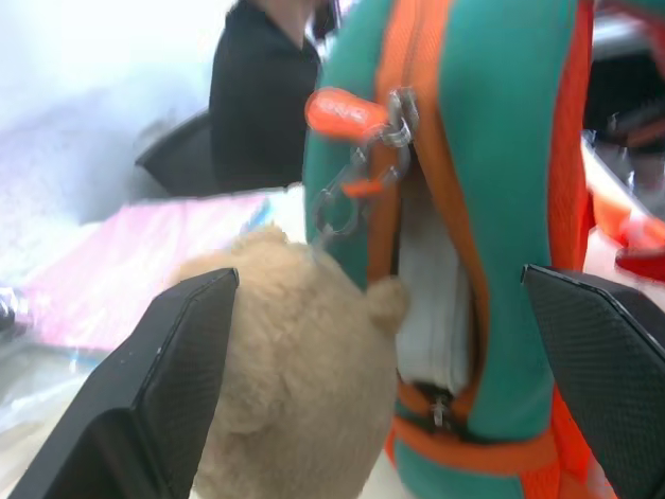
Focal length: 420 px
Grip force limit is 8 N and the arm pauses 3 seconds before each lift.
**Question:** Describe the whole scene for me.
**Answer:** A fuzzy tan plush with small round ears hangs by a metal chain next to a green bag with orange trim and a partly open zipper. Dark gripper fingers come in from both sides. The background is blurry, with a pink sheet-like item and something black on the left, and some red items on the right.

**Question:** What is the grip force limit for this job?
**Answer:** The grip force limit is 8 N.

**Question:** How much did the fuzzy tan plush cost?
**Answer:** The photo doesn't show what the plush cost, so I can't tell.

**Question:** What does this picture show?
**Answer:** It shows a tan plush on a chain beside a green and orange zippered bag, between the dark fingers of a gripper.

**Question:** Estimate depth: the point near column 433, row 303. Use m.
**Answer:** Around 0.140 metres.

